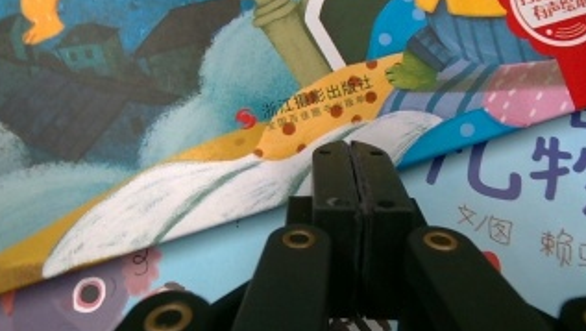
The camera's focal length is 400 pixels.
* **direct distance pixel [23, 306]–pixel [239, 256] (inches):** 2.3
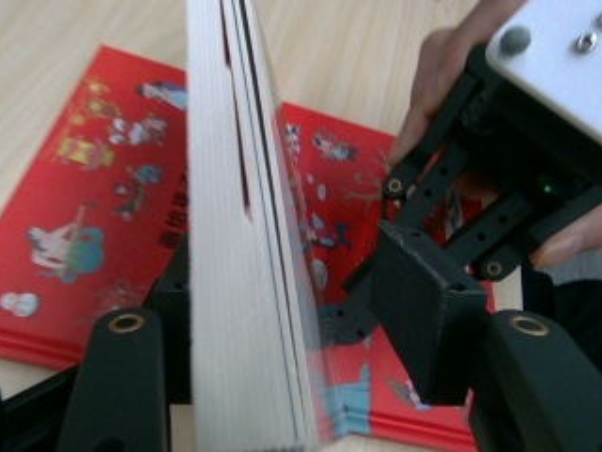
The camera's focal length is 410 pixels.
* **direct distance pixel [542, 80]–pixel [132, 413] (inches):** 4.8
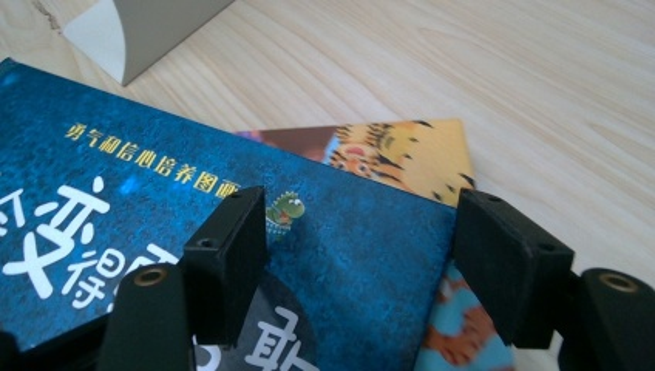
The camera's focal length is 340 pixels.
* **direct distance pixel [243, 283]–pixel [71, 217] (inches):** 3.4
